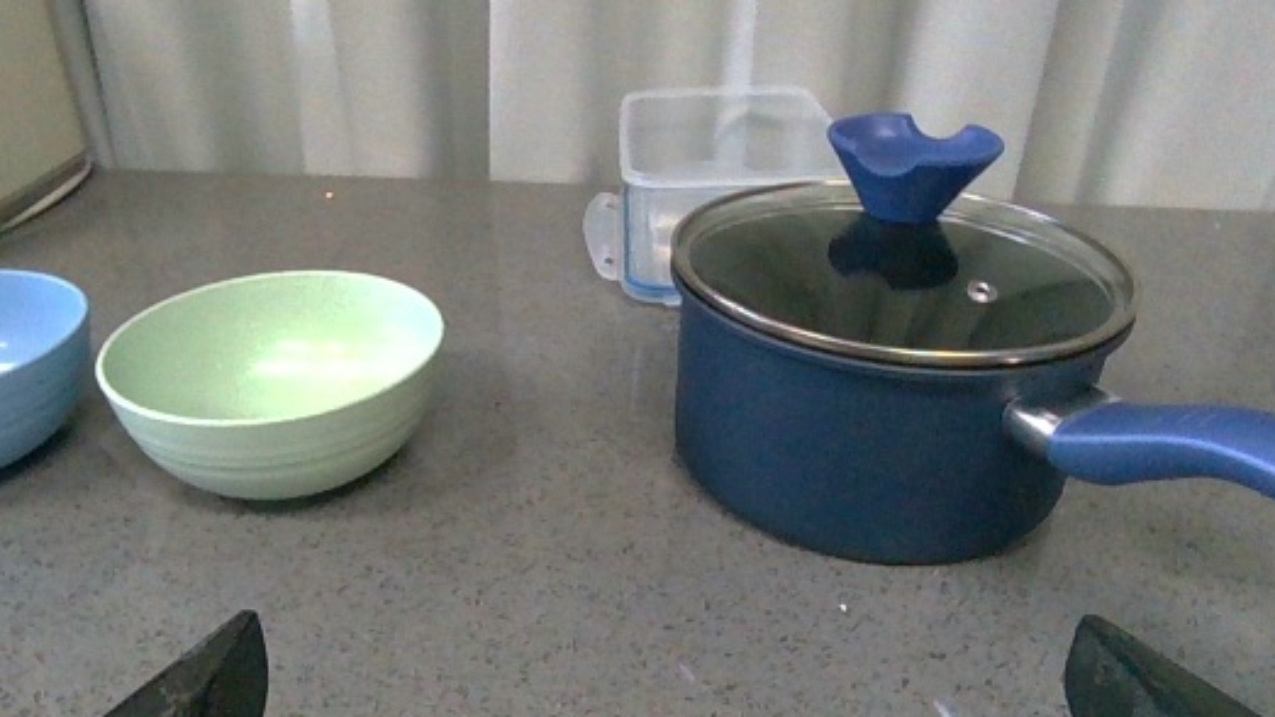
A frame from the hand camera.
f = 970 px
Query: Hey, how wide's the green bowl located at (271,376)?
A: 3.0cm
B: 1.4cm
C: 12.2cm
D: 6.0cm
Result: C
Query: Which is closer to the camera if you compare the dark blue lidded pot located at (898,396) and the green bowl located at (271,376)?
A: the dark blue lidded pot
B: the green bowl
Result: A
Query: distance the dark blue lidded pot located at (898,396) and the green bowl located at (271,376)
A: 15.7cm
B: 8.9cm
C: 27.5cm
Result: C
